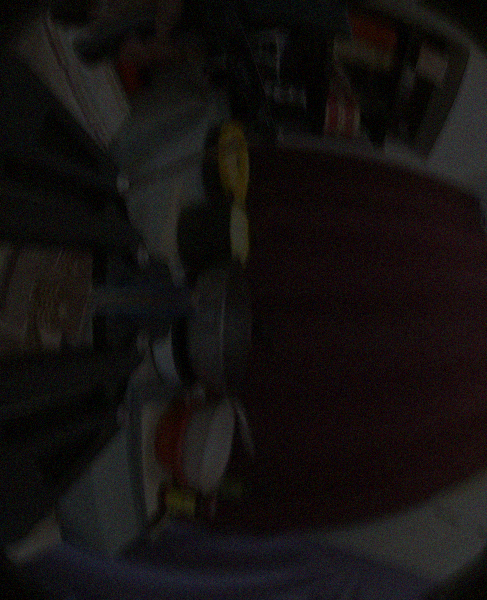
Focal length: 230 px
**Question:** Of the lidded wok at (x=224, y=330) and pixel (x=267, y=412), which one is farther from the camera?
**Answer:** pixel (x=267, y=412)

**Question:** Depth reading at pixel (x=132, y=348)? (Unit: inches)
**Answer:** 2.9

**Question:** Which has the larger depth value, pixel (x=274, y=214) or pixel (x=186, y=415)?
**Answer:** pixel (x=274, y=214)

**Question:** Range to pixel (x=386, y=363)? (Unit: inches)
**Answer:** 28.7

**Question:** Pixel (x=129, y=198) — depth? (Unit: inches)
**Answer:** 16.7

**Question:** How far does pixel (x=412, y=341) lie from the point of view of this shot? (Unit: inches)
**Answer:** 29.1

